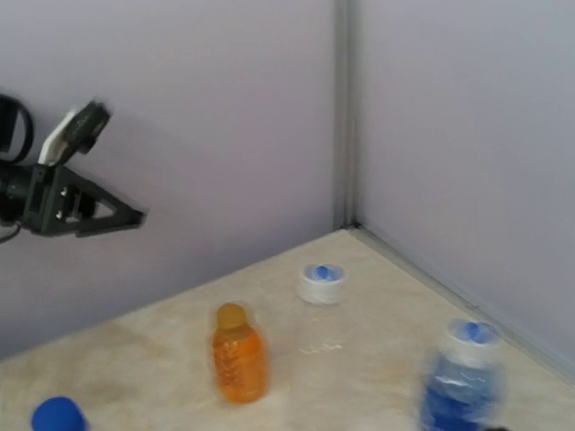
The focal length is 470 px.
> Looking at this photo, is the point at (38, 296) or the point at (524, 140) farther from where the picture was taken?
the point at (38, 296)
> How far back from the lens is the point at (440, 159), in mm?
approx. 657 mm
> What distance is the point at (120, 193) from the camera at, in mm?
approx. 625 mm
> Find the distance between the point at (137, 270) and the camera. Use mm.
approx. 689 mm
